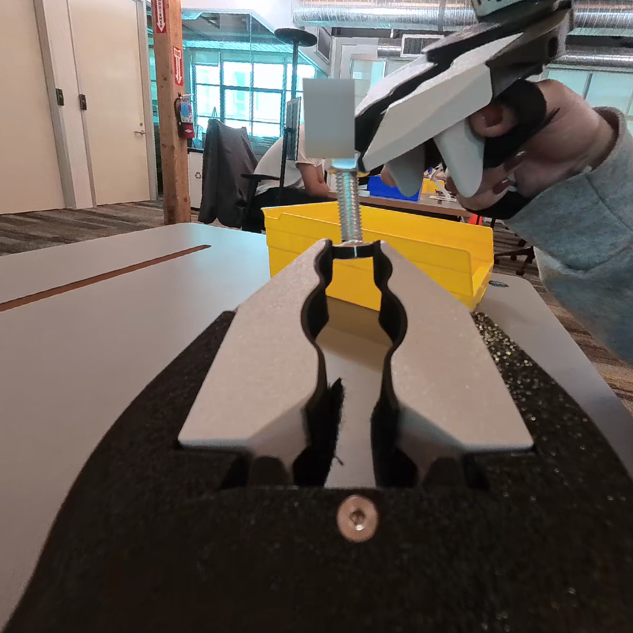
Given 3.2 inches, is the bolt located at (350,209) nearer the camera than that? Answer: no
How far is the bolt located at (350,209) away from the worktop located at (76,334) in inches? A rough figure will do. Answer: About 12 inches, straight-line.
Distance of the worktop located at (76,334) from the lens in inches? A rough figure will do. Answer: The worktop located at (76,334) sits about 14 inches away.
What distance is pixel (98,110) from the camera at in inches? A rough figure will do. Answer: Its depth is about 155 inches.
Depth check: is pixel (38,182) in front of pixel (532,61) from the camera's point of view? Answer: no
Measured from the camera, is pixel (185,459) farther than pixel (269,177)? Answer: no
How far into the scene is pixel (191,130), counting from the camera in inches? A rough figure will do. Answer: Looks like 131 inches.
Need depth of pixel (343,370) from the camera. I need it in inches. A rough figure will do. Answer: Looks like 12 inches.
